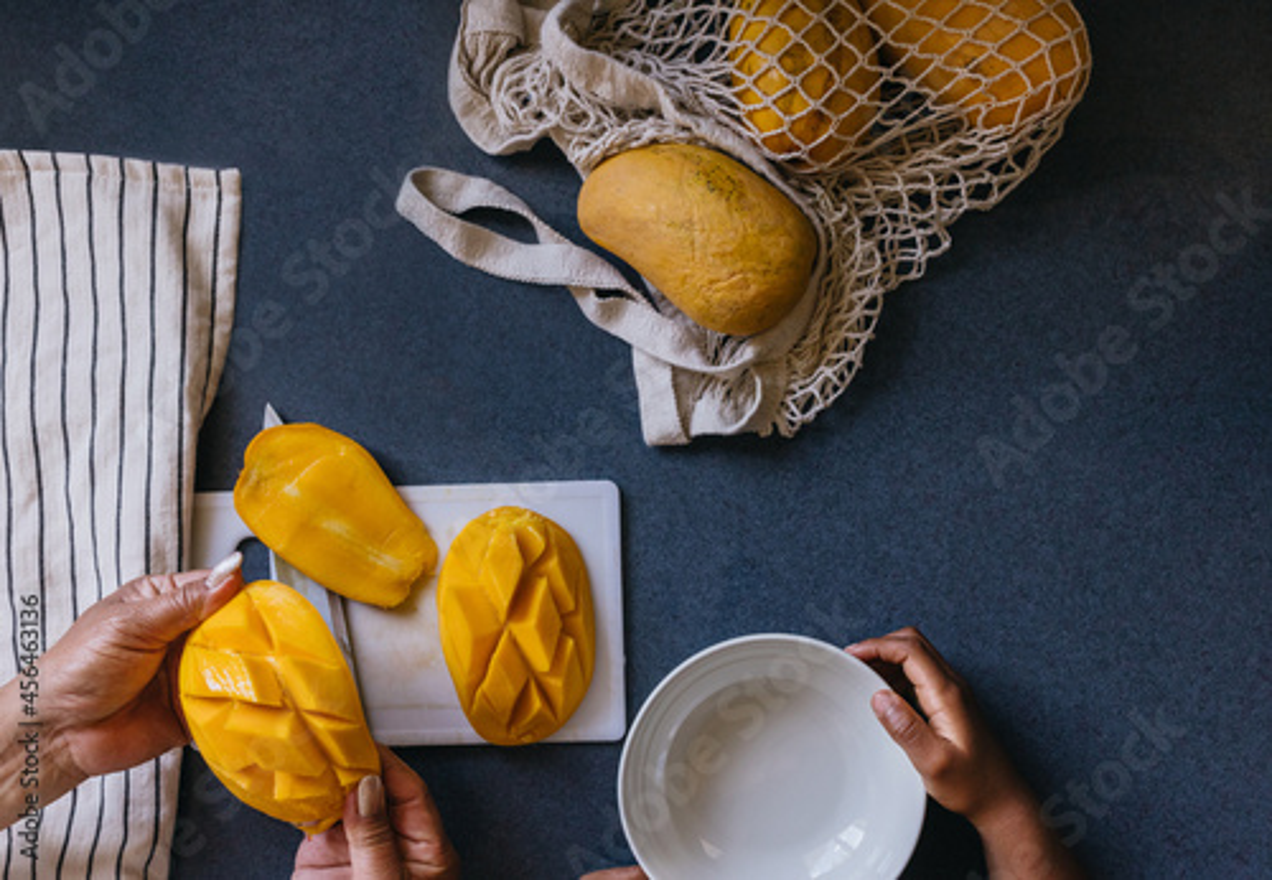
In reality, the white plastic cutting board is 5.2 inches wide.
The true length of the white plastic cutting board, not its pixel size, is 8.7 inches.
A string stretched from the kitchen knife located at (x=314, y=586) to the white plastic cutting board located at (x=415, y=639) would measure 2.3 inches.
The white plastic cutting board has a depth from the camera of 24.3 inches.
